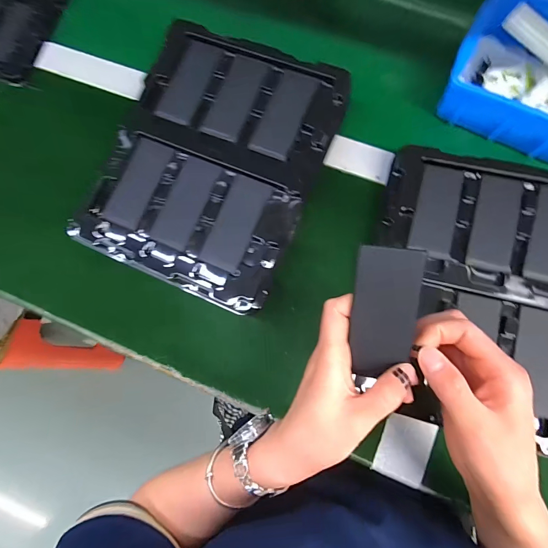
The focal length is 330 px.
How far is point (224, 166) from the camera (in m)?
0.342
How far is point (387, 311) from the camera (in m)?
0.227
